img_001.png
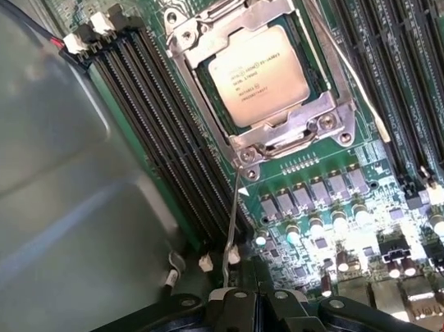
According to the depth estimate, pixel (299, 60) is 16 cm from the camera.
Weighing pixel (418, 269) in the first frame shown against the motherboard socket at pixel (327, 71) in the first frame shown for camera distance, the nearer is the motherboard socket at pixel (327, 71) in the first frame shown.
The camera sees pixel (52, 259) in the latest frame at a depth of 14 cm.
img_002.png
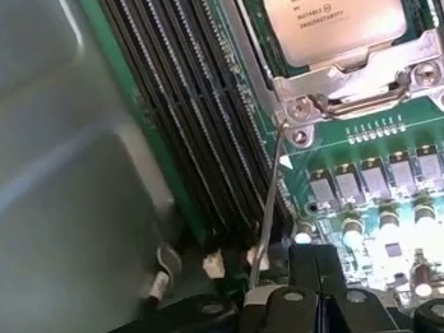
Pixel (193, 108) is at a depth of 20 cm.
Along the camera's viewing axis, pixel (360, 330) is 9 cm out.
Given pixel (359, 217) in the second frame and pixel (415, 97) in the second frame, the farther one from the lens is pixel (359, 217) in the second frame.
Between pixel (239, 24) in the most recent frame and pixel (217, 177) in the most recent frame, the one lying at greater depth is pixel (217, 177) in the most recent frame.
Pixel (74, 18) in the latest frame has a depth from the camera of 19 cm.
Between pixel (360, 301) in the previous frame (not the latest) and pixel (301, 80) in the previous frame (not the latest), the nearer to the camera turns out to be pixel (301, 80) in the previous frame (not the latest).
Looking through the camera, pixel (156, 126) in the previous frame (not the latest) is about 19 cm away.
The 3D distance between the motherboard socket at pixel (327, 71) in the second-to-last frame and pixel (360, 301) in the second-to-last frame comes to 14 cm.
